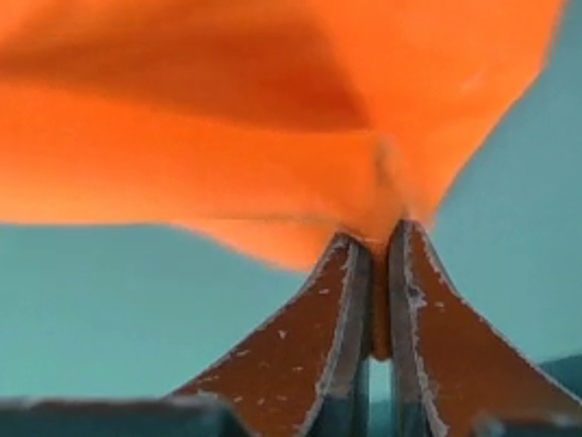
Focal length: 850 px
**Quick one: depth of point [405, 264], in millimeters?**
119 mm

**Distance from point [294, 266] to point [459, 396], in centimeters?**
17.6 cm

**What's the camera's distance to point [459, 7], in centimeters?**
20.6 cm

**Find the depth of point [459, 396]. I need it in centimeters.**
7.7 cm

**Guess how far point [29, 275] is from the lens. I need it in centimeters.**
26.0 cm

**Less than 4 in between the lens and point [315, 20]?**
No

